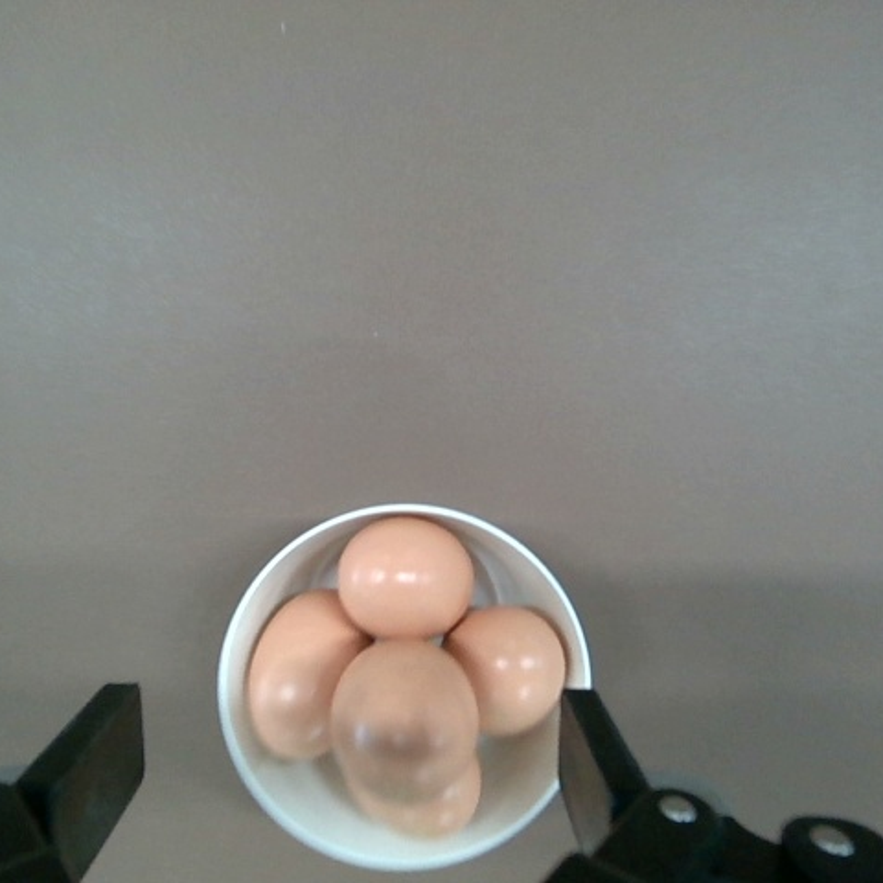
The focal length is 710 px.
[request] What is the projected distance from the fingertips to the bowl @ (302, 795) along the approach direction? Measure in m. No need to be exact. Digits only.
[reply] 0.06
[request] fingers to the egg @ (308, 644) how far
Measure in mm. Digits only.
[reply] 69
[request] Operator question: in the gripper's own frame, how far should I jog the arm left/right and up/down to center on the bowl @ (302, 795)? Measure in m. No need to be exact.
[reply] 0.02 to the left, 0.06 down
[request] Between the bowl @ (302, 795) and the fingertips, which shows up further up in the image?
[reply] the fingertips
